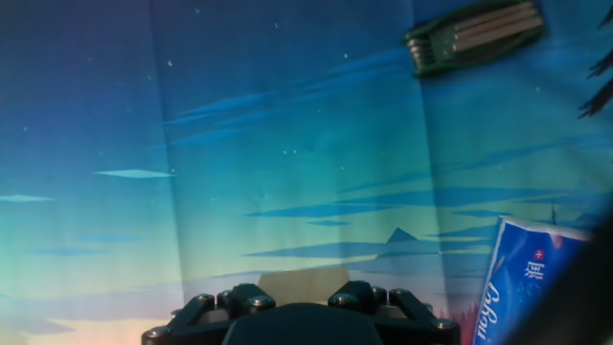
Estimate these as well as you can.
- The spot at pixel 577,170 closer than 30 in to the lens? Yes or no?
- Yes.
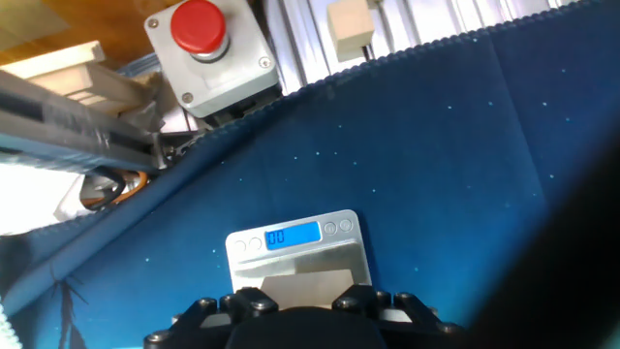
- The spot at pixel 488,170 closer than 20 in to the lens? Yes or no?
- Yes.
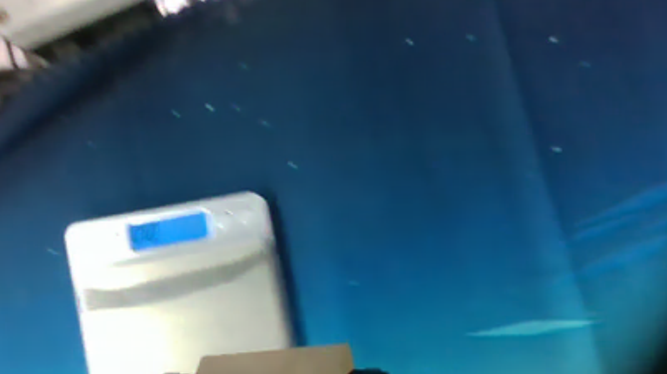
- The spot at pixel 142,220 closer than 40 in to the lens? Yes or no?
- Yes.
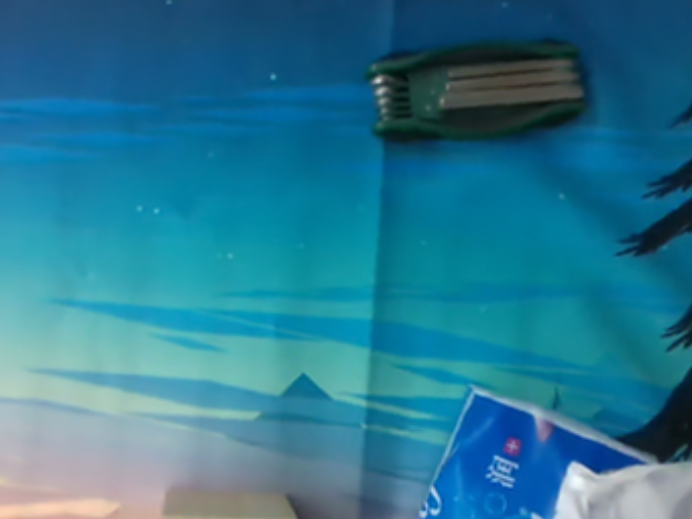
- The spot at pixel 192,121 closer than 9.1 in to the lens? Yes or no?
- No.
